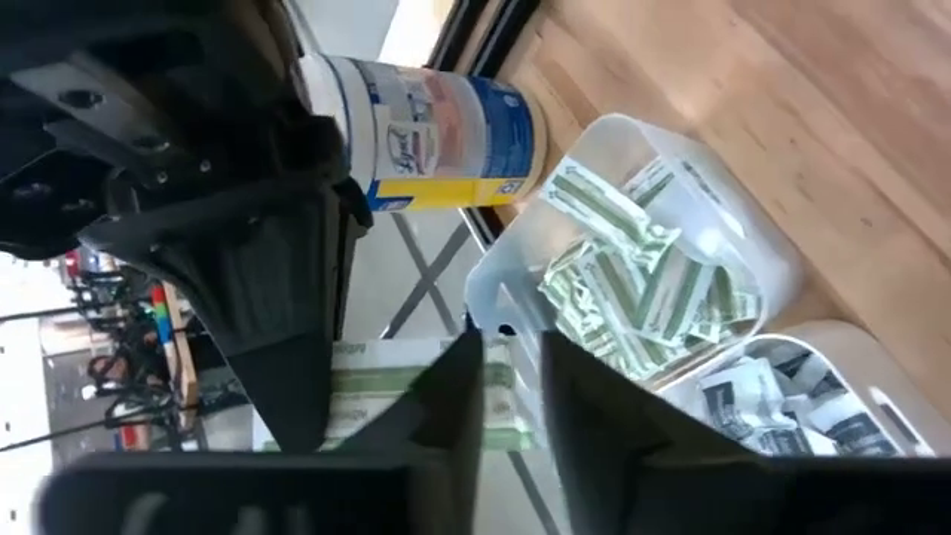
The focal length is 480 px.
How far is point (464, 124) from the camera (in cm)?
33.6
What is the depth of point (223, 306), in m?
0.128
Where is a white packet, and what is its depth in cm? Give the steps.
Position in the image: (740, 388)
Edge pixels: (710, 415), (781, 391)
Size in pixels = sqrt((781 - 710)^2 + (415 - 391)^2) = 75 px
Physical size ≈ 4.0 cm
Distance = focal length * physical size / size in pixels = 480 * 4.0 / 75 = 25.6 cm
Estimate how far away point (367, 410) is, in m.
0.142
